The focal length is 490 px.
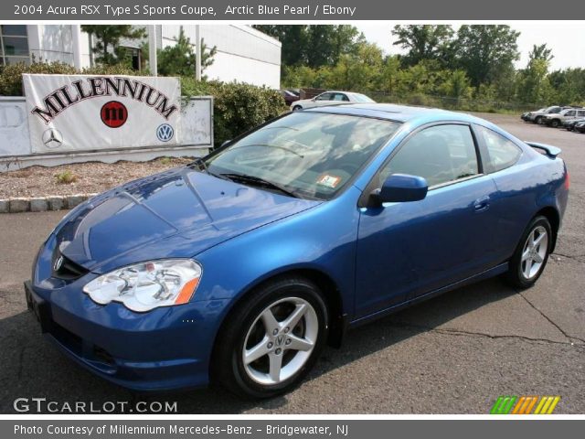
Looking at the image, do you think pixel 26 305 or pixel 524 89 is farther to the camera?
pixel 524 89

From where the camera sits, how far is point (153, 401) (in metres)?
2.65

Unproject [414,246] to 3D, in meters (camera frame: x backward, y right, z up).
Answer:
(-3.15, 0.78, -0.17)

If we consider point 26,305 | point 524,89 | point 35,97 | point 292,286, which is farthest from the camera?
point 524,89

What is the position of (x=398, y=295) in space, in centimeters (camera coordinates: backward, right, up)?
(-321, 69, -50)

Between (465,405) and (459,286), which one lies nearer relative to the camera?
(465,405)

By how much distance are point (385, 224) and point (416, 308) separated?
1.26 metres

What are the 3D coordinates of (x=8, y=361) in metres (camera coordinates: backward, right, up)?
(-2.90, -1.67, -0.84)

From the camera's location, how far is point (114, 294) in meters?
2.31

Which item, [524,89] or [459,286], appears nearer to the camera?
[459,286]

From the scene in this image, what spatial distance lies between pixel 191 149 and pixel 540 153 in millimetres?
6430

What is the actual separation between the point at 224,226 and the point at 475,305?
2.48 m

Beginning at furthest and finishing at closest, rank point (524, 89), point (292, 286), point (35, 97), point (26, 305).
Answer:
point (524, 89)
point (35, 97)
point (26, 305)
point (292, 286)

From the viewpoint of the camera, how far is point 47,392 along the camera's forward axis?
2656 mm

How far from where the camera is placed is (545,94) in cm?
5581

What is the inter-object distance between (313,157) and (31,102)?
6021 millimetres

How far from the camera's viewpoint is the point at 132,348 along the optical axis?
2.24 meters

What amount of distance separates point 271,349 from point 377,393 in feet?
2.33

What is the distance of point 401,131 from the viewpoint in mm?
3334

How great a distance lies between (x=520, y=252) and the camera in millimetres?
4160

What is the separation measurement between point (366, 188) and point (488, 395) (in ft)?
4.63

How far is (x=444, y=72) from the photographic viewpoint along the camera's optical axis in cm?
5866

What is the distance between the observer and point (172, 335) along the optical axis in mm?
2260
